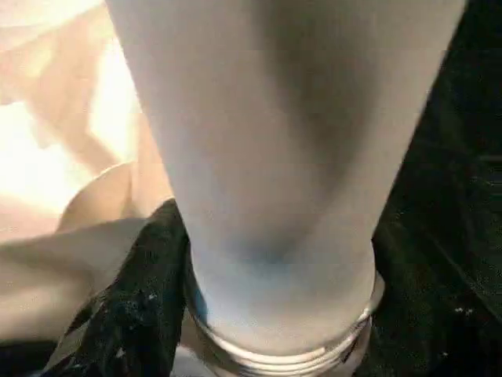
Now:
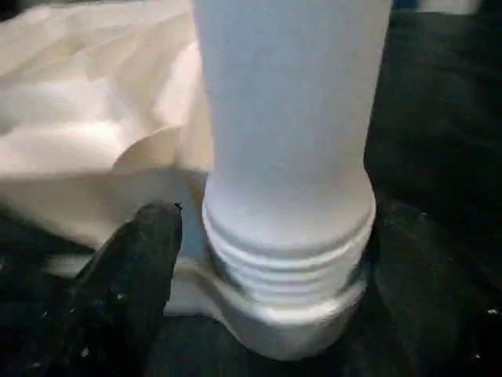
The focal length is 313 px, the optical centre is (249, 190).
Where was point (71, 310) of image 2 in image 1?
on the gripper
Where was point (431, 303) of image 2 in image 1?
on the gripper
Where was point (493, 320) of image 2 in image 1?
on the gripper
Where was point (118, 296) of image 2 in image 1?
on the gripper
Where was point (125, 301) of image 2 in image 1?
on the gripper
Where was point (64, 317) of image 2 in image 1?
on the gripper
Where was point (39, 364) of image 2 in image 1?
on the gripper
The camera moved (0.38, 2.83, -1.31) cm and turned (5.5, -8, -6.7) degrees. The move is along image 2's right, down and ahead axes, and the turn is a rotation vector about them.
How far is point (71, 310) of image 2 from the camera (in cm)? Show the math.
Match in image 1: it moves with the camera, so can't triangulate
Depth ≈ 5.6 cm
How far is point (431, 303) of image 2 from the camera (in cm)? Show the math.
Match in image 1: it moves with the camera, so can't triangulate
Depth ≈ 6.7 cm
